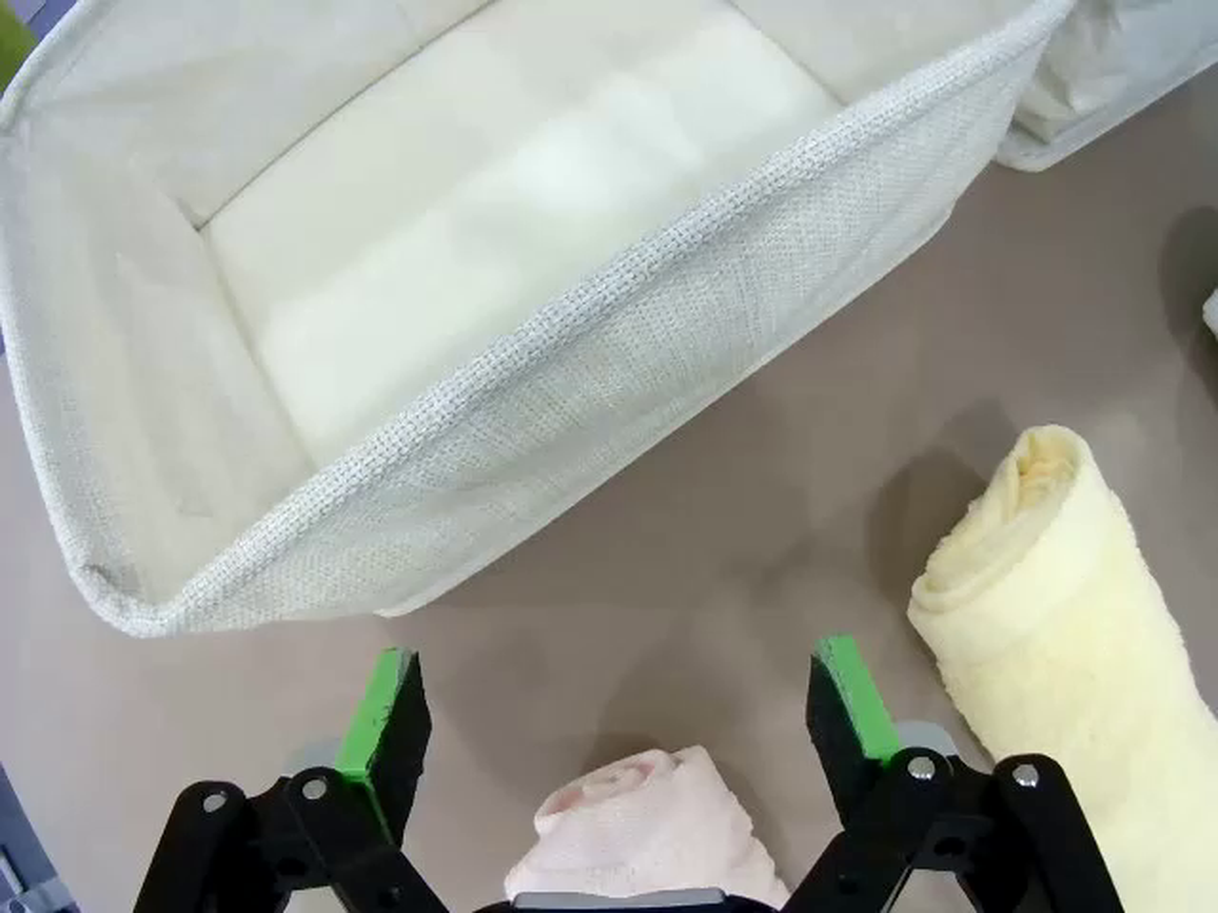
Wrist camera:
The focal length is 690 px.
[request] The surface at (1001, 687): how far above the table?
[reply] around 5.4 centimeters
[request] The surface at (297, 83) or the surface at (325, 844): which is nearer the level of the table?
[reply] the surface at (297, 83)
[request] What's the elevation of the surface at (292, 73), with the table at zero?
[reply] around 3.6 centimeters
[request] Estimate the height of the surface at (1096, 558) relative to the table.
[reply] around 6.7 centimeters
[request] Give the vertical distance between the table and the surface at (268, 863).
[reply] around 15.7 centimeters
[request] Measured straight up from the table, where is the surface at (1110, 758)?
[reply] around 6.7 centimeters
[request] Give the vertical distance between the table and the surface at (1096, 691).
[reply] around 6.8 centimeters
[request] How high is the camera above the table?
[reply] around 24.1 centimeters
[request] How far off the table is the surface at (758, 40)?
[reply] around 0.0 centimeters
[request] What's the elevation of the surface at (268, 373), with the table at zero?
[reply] around 0.0 centimeters
